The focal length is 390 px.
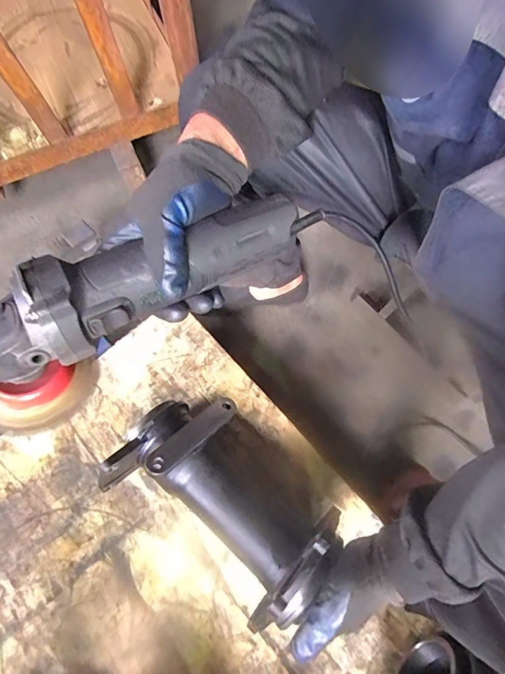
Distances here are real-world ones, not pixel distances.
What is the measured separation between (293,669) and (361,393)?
17.69 inches

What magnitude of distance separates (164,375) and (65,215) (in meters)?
0.495

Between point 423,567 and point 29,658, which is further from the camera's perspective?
point 29,658

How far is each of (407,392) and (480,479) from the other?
45.3 cm

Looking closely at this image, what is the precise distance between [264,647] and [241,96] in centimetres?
65.0

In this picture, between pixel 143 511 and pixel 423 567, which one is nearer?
pixel 423 567

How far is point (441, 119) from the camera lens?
26.9 centimetres

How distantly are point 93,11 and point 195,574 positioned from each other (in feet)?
2.776

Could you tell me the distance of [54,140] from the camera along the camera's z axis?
758 mm

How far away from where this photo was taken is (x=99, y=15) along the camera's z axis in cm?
60.7

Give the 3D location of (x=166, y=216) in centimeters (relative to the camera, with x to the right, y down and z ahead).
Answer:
(-6.0, -8.5, 27.7)

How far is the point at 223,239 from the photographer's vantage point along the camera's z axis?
1.032ft

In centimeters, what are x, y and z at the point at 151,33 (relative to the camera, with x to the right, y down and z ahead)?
(-23.5, -70.8, 91.6)

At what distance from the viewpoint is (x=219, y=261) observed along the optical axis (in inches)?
12.60

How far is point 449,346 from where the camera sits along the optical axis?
78.9 centimetres

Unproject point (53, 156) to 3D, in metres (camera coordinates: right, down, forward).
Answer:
(-0.392, -0.356, 0.774)

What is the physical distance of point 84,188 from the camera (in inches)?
35.41

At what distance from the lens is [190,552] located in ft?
1.872

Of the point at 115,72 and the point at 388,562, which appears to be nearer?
the point at 388,562

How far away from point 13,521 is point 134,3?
1.086 metres

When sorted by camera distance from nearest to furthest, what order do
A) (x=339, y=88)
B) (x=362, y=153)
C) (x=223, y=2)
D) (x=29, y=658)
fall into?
1. (x=339, y=88)
2. (x=362, y=153)
3. (x=29, y=658)
4. (x=223, y=2)

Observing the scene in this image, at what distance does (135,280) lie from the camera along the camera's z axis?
0.949 feet

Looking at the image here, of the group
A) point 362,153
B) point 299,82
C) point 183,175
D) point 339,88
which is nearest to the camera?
point 183,175
